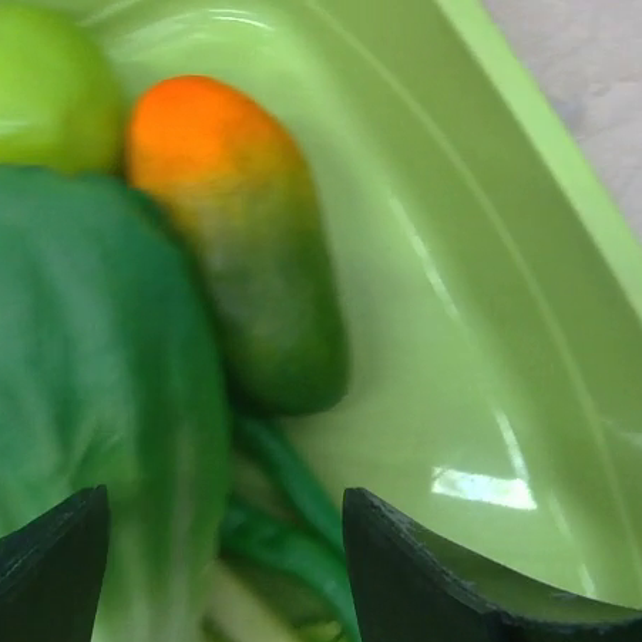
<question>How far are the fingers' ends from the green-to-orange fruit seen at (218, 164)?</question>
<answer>Approx. 10.5 centimeters.</answer>
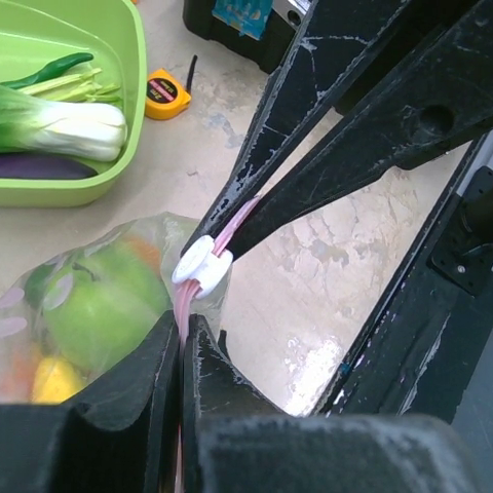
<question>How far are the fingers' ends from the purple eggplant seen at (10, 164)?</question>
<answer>Approx. 34.0 centimeters.</answer>
